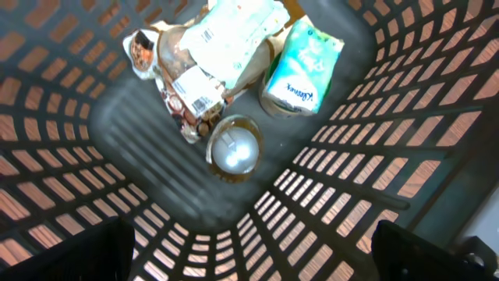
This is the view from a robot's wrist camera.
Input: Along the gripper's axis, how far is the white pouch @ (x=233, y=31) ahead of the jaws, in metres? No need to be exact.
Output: About 0.24 m, forward only.
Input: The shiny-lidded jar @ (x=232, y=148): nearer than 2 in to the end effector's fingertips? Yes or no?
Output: No
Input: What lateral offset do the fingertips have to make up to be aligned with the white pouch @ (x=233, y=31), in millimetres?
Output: Maybe 18 mm to the left.
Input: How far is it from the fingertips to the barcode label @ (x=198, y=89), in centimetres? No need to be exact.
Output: About 22 cm straight-line.
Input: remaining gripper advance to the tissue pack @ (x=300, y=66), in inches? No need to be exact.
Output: I'd say 6 in.
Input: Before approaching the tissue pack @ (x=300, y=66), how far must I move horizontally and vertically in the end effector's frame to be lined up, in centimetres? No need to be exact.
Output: The gripper should go 5 cm to the right and 3 cm up.
